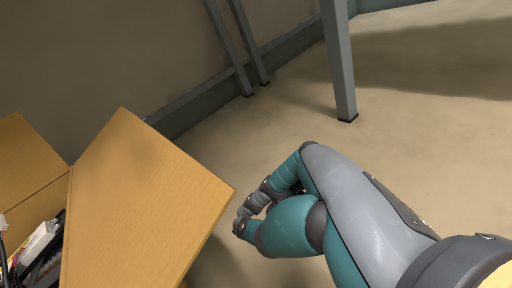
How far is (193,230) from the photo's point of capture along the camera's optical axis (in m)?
0.110

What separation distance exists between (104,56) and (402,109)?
99.2 cm

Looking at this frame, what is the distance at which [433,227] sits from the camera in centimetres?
33.8

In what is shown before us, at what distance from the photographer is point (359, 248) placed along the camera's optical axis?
2.73 inches

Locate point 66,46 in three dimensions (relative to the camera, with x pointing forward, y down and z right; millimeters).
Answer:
(682, -322, -627)

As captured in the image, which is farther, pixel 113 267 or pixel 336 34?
pixel 336 34

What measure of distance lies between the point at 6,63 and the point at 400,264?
1011mm

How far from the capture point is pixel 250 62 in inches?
42.36

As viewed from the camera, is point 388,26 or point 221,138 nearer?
point 221,138

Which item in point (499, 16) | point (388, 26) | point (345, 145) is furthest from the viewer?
point (388, 26)

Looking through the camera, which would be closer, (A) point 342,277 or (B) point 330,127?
(A) point 342,277

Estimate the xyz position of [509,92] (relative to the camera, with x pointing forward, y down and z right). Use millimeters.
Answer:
(483, -121, 594)

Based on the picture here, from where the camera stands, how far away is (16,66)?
24.98 inches

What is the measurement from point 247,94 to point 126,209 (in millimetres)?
904

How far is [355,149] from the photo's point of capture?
0.524 metres

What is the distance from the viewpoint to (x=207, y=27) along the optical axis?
0.912 meters

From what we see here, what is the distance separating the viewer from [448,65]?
64.3 cm

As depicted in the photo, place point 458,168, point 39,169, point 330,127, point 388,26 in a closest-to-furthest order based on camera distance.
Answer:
point 39,169, point 458,168, point 330,127, point 388,26

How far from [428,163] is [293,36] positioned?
3.316ft

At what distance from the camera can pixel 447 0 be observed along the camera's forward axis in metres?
1.039

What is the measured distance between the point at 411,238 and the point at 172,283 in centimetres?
10.4

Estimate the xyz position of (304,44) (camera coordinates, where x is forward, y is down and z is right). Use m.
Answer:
(1.245, -0.600, 0.293)

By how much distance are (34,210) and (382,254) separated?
51.7cm
